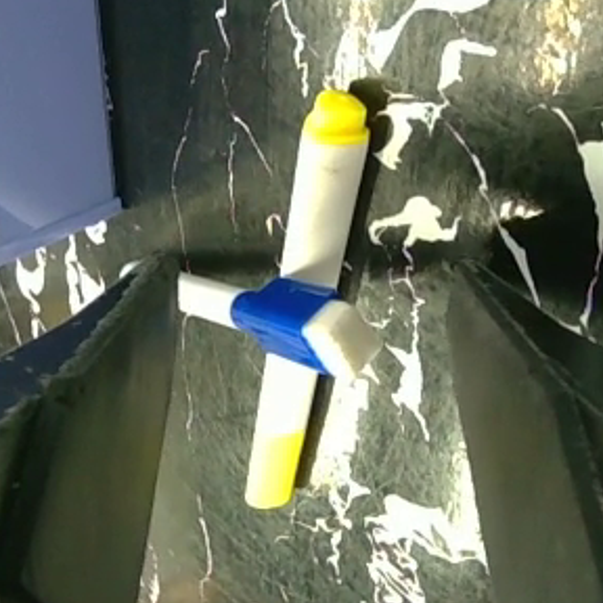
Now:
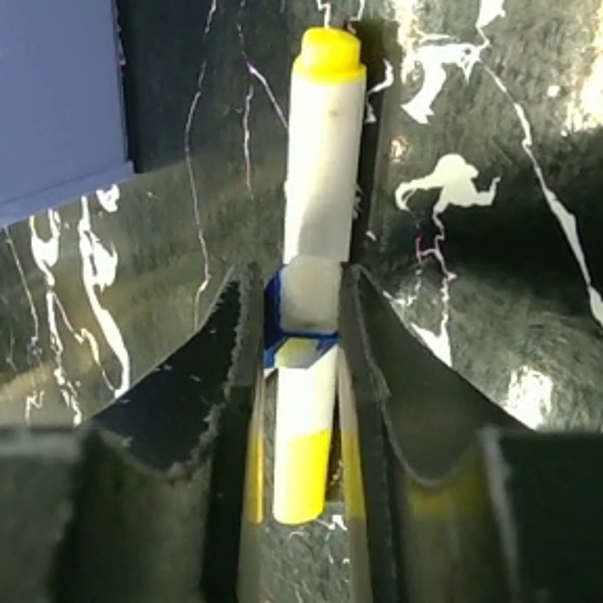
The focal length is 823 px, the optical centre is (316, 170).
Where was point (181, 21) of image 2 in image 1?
[167, 73]
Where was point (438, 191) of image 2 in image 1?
[407, 228]
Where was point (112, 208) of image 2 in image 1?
[99, 240]
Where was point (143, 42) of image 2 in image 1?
[130, 90]
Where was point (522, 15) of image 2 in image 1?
[476, 80]
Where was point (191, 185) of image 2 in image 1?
[178, 219]
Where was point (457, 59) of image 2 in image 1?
[421, 115]
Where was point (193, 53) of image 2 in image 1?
[179, 101]
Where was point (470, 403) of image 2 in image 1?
on the gripper
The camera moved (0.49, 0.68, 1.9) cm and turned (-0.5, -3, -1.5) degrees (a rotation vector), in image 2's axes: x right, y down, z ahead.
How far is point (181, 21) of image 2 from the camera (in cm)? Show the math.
In image 1: (167, 73)
Lens distortion: small
Corrected for the turn = (167, 73) rotated by (0.5, 3, 1.5) degrees = (214, 63)
Shift in y = 63 − 21 = 42 px
Pixels from centre = 63 − 170 = -107 px
Depth = (focal length × move down − pixels from centre × move ahead) ÷ shift = (823 × 0.68 − (-107) × 1.9) ÷ 42 = (559.64 − (-203.3)) ÷ 42 = 762.94 ÷ 42 = 18.2 cm
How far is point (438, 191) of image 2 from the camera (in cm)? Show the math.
In image 1: (407, 228)
Lens distortion: small
Corrected for the turn = (407, 228) rotated by (0.5, 3, 1.5) degrees = (449, 224)
Shift in y = 224 − 191 = 33 px
Pixels from centre = 224 − 170 = 54 px
Depth = (focal length × move down − pixels from centre × move ahead) ÷ shift = (823 × 0.68 − 54 × 1.9) ÷ 33 = (559.64 − 102.6) ÷ 33 = 457.04 ÷ 33 = 13.8 cm
